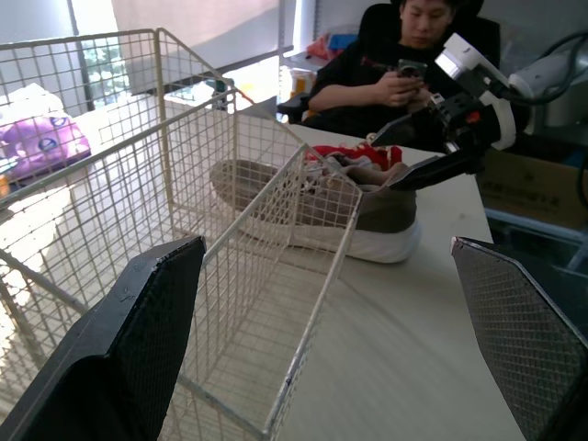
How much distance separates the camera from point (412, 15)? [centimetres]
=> 106.6 cm
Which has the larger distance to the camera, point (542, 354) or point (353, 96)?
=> point (353, 96)
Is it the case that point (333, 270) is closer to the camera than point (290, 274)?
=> yes
